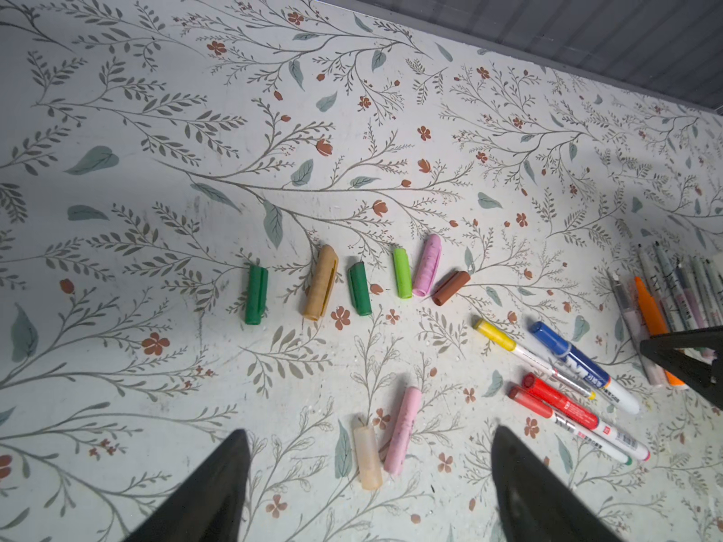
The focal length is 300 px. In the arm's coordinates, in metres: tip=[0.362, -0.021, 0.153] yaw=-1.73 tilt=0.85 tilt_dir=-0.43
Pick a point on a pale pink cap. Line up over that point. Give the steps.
Pale pink cap: at (403, 430)
Going straight down, the gripper lands at: (308, 414)
Offset right in the image ≈ 0.068 m
Offset up in the image ≈ -0.011 m
Image right, in the arm's axes = (cos(yaw), sin(yaw)) = (cos(-1.73), sin(-1.73)) = (-0.159, -0.987)
Image up, in the arm's axes = (-sin(yaw), cos(yaw)) = (0.987, -0.159)
Move = offset right · image right + offset up · image up = 0.068 · (-0.159, -0.987) + (-0.011) · (0.987, -0.159) = (-0.022, -0.065) m
New position = tip + move = (0.362, -0.021) + (-0.022, -0.065) = (0.340, -0.086) m
Length of the move = √((-0.022)² + (-0.065)²) = 0.069 m
Lined up to begin with (within 0.02 m)? 0.069 ≥ 0.02, so no
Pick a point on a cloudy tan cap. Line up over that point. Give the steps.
Cloudy tan cap: at (367, 457)
Going straight down, the gripper lands at: (308, 414)
Offset right in the image ≈ 0.042 m
Offset up in the image ≈ -0.027 m
Image right, in the arm's axes = (cos(yaw), sin(yaw)) = (cos(-1.73), sin(-1.73)) = (-0.159, -0.987)
Image up, in the arm's axes = (-sin(yaw), cos(yaw)) = (0.987, -0.159)
Move = offset right · image right + offset up · image up = 0.042 · (-0.159, -0.987) + (-0.027) · (0.987, -0.159) = (-0.033, -0.037) m
New position = tip + move = (0.362, -0.021) + (-0.033, -0.037) = (0.329, -0.058) m
Length of the move = √((-0.033)² + (-0.037)²) = 0.050 m
Lined up to begin with (within 0.02 m)? 0.050 ≥ 0.02, so no
